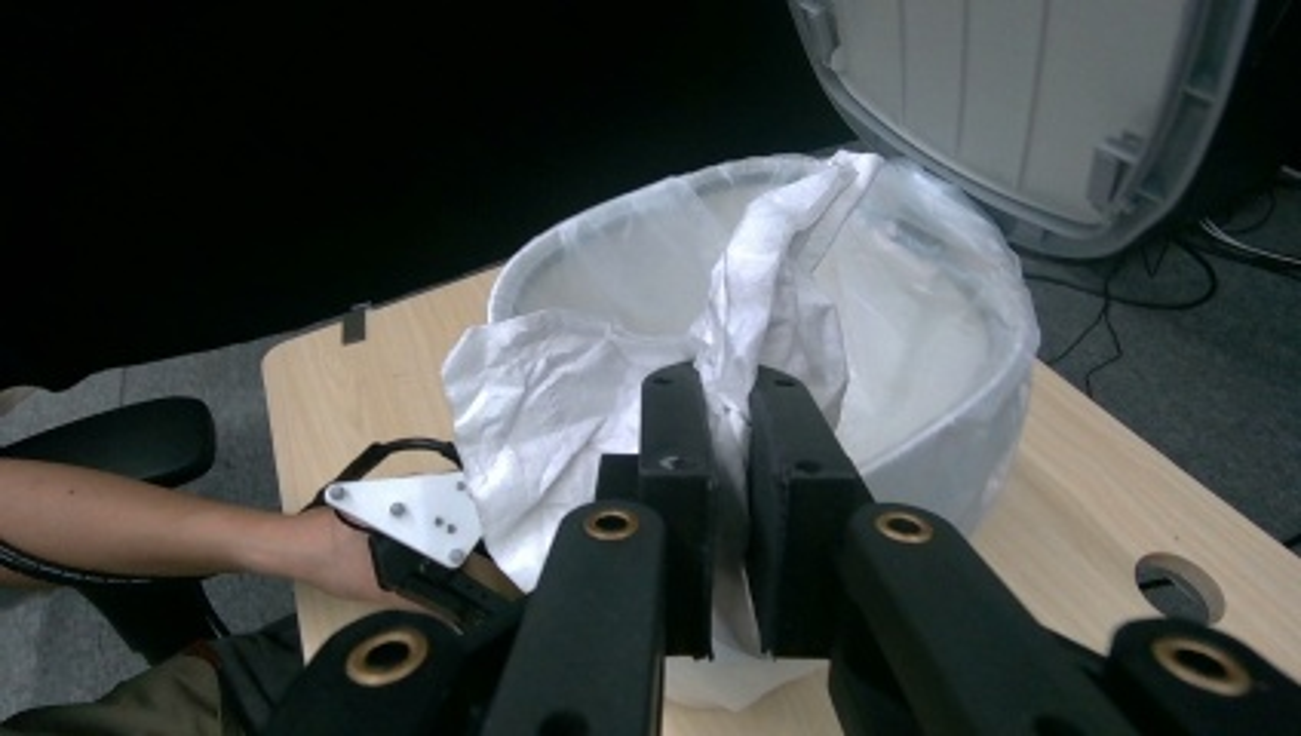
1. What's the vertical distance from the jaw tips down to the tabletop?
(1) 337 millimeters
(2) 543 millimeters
(1)
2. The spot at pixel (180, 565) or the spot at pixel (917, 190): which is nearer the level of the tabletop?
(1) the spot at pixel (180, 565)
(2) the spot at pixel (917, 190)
(1)
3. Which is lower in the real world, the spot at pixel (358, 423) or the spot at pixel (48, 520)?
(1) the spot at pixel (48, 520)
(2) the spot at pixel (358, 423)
(2)
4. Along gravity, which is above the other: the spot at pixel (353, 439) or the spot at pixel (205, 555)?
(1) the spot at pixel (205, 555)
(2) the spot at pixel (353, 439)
(1)
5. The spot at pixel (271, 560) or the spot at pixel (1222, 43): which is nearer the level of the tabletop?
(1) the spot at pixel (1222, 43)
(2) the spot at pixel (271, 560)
(2)
